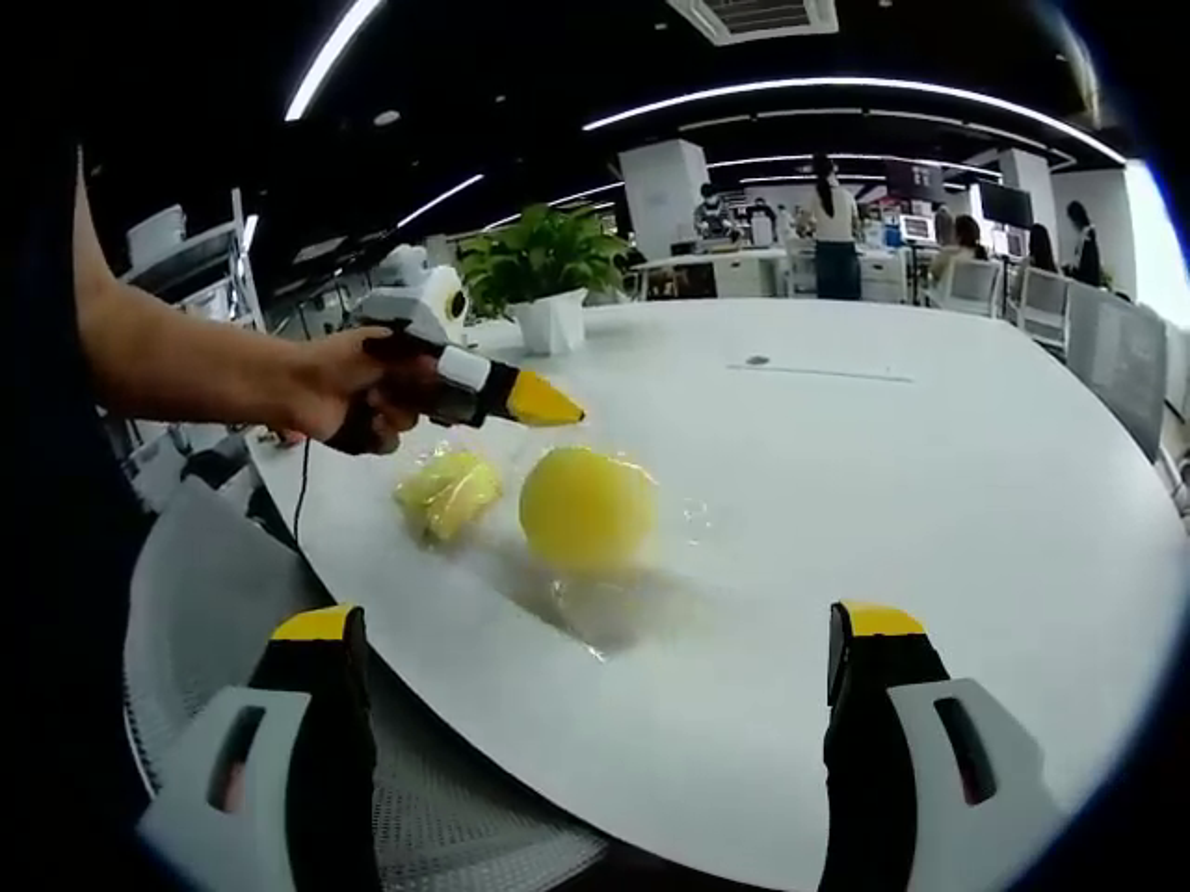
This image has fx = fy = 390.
If the two objects were slid sideways until they lined up along the camera's line of sight, which would be blocked from view, the round yellow block at (588, 502) or the potted plant?
(A) the round yellow block (B) the potted plant
(B) the potted plant
Suppose scene points in front of the lens get negative z values. Which object's z is the maximum of the two, the potted plant or the round yellow block at (588, 502)?
(A) the round yellow block (B) the potted plant
(A) the round yellow block
In a coordinate system for this image where y increases upward, would the potted plant get a higher y value than the round yellow block at (588, 502)?
(A) no (B) yes
(B) yes
If the photo is trimmed a little at a time from the top, which of the potted plant or the round yellow block at (588, 502) gets cut off first?
(A) the round yellow block (B) the potted plant
(B) the potted plant
